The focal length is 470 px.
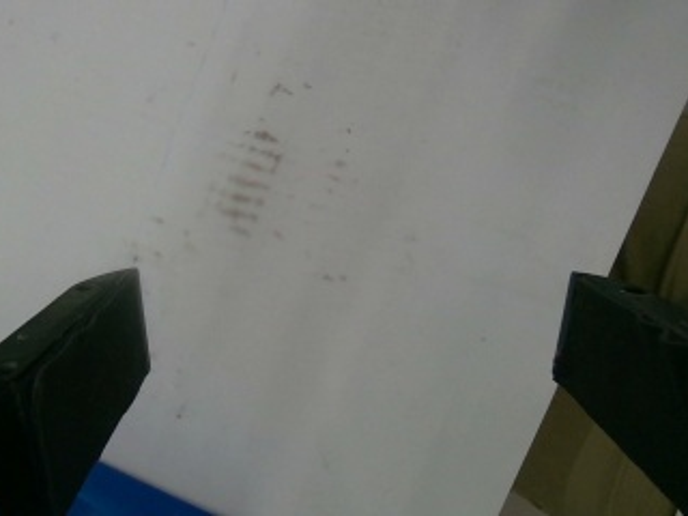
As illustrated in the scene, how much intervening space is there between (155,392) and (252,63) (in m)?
0.24

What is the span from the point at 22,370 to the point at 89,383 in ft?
0.05

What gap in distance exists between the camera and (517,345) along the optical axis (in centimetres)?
30.8

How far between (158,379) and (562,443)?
0.33 meters

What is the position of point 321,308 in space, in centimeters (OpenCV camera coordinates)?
(-1.6, 3.4, 31.2)

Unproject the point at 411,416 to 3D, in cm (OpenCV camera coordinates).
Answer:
(4.4, 10.4, 31.1)

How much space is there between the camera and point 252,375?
315 mm

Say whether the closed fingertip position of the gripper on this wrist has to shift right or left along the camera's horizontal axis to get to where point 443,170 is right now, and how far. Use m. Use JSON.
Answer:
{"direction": "right", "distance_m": 0.064}

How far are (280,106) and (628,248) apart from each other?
319mm

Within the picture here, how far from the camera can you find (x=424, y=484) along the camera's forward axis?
1.022ft

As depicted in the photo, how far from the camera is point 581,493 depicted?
1.316 feet

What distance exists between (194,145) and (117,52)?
8.9cm

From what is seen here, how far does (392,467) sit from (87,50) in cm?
36.0

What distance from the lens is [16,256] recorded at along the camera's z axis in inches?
12.66

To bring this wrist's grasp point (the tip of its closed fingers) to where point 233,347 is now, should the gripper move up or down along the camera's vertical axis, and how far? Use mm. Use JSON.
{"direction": "down", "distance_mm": 54}

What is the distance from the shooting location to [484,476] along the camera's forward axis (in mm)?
310

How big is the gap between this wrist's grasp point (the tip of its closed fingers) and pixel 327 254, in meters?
0.20

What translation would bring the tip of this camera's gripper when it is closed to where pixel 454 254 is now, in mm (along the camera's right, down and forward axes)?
(71, -10, 195)

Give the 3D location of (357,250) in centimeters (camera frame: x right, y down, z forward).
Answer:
(0.8, -0.5, 31.1)

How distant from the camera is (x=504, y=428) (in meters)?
0.31

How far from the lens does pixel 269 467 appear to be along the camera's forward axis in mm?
315

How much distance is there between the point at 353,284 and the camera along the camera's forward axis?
1.022 ft
